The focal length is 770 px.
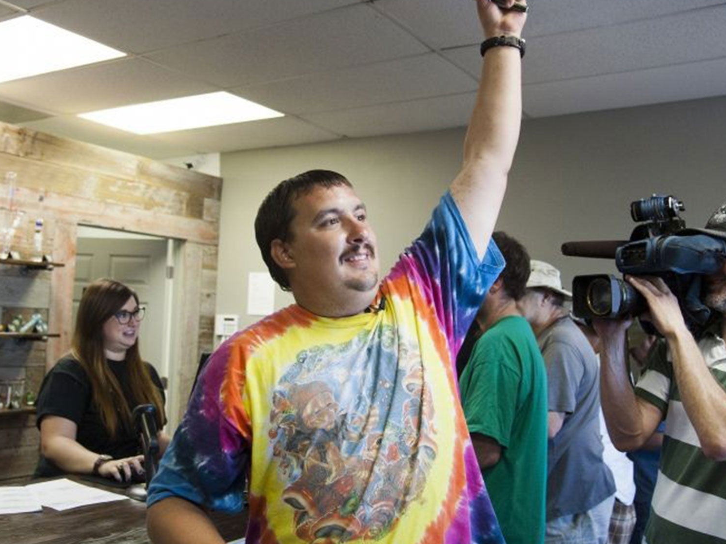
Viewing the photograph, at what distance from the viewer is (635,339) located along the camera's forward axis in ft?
10.4

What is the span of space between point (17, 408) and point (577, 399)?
288 centimetres

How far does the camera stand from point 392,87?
382 cm

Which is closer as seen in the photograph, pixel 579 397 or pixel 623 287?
pixel 623 287

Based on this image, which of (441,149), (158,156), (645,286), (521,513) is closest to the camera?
(645,286)

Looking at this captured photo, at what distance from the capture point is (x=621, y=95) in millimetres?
3862

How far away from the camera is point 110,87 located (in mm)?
3888

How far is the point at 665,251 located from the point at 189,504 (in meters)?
0.96

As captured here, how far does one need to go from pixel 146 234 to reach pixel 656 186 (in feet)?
10.0

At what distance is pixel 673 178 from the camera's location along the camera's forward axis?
3937mm

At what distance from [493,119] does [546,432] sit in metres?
1.05

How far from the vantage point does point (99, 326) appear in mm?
2683

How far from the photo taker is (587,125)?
13.7ft

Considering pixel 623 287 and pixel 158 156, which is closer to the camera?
pixel 623 287

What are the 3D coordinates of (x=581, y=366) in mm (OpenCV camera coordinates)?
(660, 285, 2318)

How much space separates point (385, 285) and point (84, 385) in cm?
167

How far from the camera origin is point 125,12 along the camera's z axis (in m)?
2.94

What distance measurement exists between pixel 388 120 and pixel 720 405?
3334mm

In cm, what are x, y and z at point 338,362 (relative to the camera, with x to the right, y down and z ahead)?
(-4, 13, 112)

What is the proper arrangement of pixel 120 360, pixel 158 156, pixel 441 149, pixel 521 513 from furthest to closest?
pixel 158 156 → pixel 441 149 → pixel 120 360 → pixel 521 513

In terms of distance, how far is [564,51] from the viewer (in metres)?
3.26

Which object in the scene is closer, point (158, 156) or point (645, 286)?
point (645, 286)

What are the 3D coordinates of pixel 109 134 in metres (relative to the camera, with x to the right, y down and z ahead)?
(-1.62, -0.88, 4.90)
